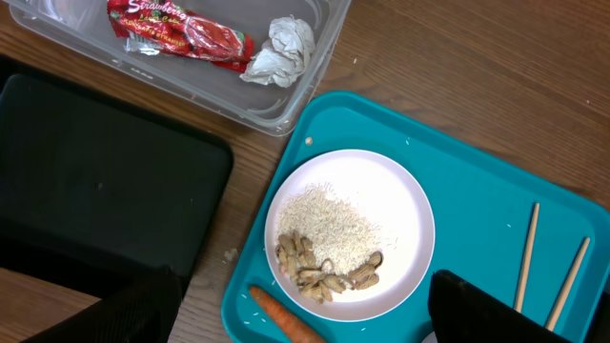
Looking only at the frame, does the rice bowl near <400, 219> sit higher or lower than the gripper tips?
higher
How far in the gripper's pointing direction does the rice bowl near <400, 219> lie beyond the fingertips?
22.3 cm
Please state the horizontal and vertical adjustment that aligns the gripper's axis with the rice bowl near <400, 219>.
right 10.8 cm, down 13.1 cm
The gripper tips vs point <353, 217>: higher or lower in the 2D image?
lower
